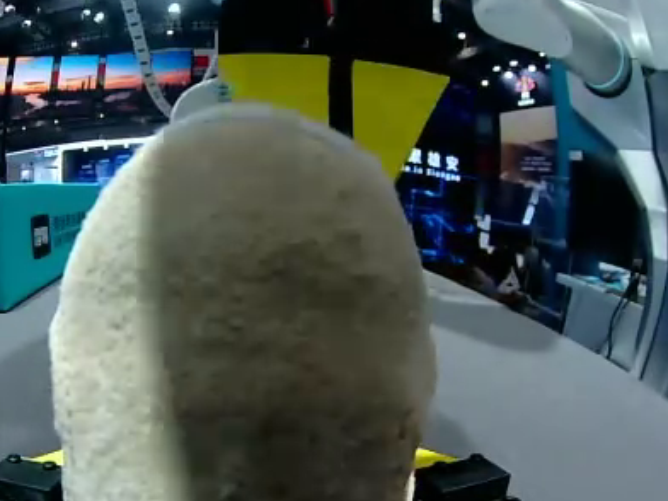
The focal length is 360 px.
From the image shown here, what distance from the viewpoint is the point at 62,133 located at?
3746 millimetres

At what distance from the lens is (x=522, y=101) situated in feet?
10.185

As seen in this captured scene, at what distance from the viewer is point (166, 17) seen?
12.668 feet

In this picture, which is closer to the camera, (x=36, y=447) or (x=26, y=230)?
(x=36, y=447)

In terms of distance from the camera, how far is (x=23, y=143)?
3471mm

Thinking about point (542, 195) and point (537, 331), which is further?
point (542, 195)

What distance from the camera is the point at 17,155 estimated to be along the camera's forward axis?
346.1 cm

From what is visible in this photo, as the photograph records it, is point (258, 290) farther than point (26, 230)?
No

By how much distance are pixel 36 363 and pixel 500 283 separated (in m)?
4.100

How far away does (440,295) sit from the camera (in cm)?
47.0

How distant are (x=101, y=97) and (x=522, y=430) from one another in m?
5.443

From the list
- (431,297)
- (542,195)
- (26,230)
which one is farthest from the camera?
(542,195)

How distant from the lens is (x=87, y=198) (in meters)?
0.519

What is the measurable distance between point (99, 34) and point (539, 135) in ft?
18.024

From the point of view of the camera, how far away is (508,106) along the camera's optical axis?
10.573 feet

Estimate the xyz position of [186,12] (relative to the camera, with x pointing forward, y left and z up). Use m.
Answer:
(3.956, 1.785, 3.456)

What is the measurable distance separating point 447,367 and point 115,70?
5470 mm

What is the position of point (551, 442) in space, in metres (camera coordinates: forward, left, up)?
(0.160, -0.134, -0.100)

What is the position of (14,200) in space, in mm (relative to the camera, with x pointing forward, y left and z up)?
(278, 339, 74)

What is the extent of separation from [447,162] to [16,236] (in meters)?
3.136

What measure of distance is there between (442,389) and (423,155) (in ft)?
9.442

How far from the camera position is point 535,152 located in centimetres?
293.9

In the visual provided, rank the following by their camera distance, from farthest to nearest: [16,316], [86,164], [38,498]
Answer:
[86,164], [16,316], [38,498]
